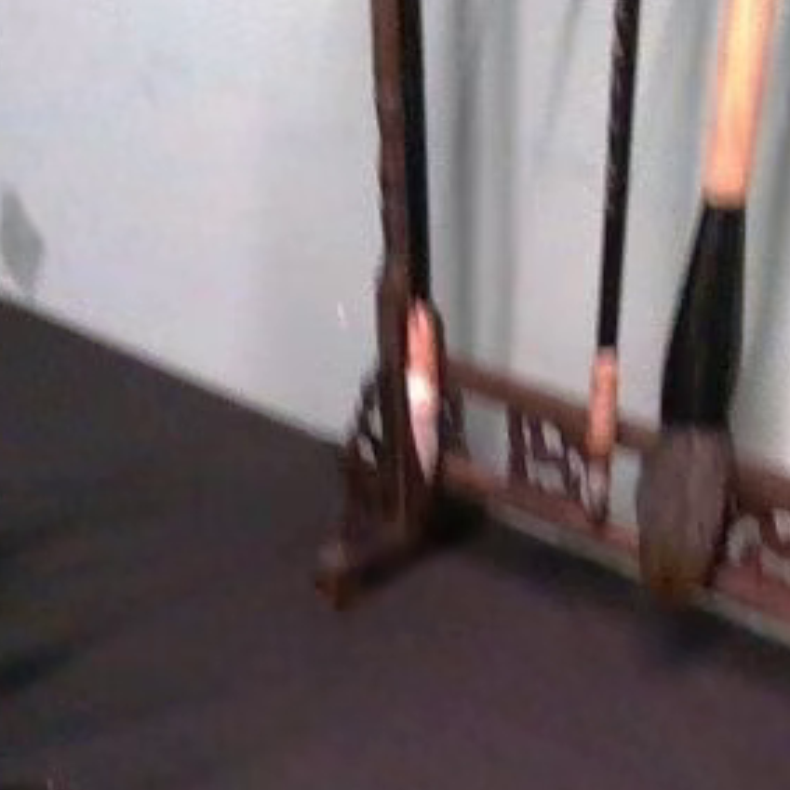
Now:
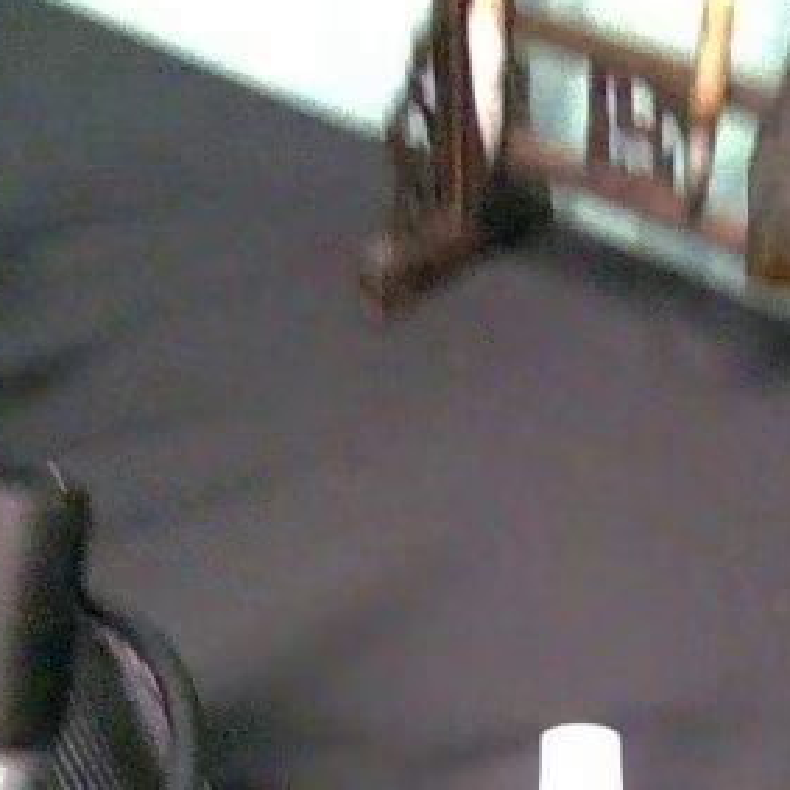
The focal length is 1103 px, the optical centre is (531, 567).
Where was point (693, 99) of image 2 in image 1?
[590, 441]
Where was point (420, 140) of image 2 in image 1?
[369, 463]
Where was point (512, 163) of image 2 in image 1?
[448, 481]
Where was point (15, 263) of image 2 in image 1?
[10, 565]
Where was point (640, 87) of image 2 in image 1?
[549, 427]
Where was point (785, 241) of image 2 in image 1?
[669, 556]
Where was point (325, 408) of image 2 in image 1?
[281, 695]
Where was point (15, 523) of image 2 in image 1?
out of view
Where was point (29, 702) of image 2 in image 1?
out of view
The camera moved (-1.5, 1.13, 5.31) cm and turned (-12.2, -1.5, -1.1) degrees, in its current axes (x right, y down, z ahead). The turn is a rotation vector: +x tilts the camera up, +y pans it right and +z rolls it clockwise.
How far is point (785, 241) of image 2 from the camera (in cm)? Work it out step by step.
Match in image 1: (669, 556)
Lens distortion: small
With the camera's turn undone = (669, 556) rotated by (12.2, 1.5, 1.1) degrees = (705, 320)
Disparity in x = 705 - 785 = -80 px
Pixels from centre = 705 - 531 = 174 px
Depth = (focal length * move right - pixels from centre * move ahead) / disparity = (1103 * (-1.5) - 174 * 5.31) / (-80) = (-1654.5 - 923.94) / (-80) = -2578.44 / (-80) = 32.2 cm
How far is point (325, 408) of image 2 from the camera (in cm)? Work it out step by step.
Match in image 1: (281, 695)
Lens distortion: small
With the camera's turn undone = (281, 695) rotated by (12.2, 1.5, 1.1) degrees = (311, 455)
Disparity in y = 455 - 408 = 47 px
Pixels from centre = 455 - 567 = -112 px
Depth = (focal length * move down - pixels from centre * move ahead) / disparity = (1103 * 1.13 - (-112) * 5.31) / 47 = (1246.39 - (-594.72)) / 47 = 1841.11 / 47 = 39.2 cm
